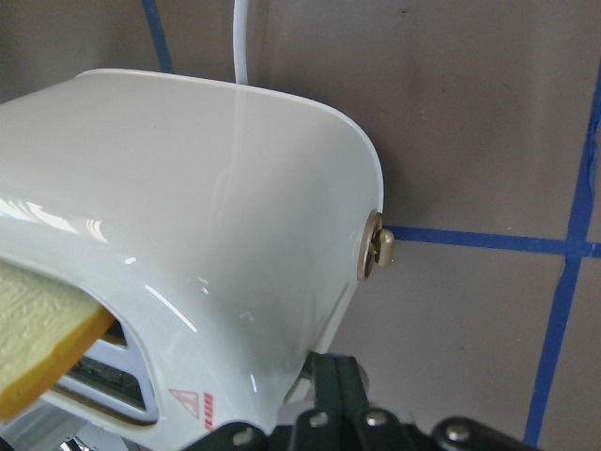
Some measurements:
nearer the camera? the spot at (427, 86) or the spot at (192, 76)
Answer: spot at (427, 86)
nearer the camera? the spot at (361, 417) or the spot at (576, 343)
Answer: spot at (361, 417)
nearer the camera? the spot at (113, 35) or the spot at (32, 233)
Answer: spot at (32, 233)
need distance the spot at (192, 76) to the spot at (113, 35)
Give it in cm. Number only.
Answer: 6.2
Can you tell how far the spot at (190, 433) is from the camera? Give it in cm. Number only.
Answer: 17.3
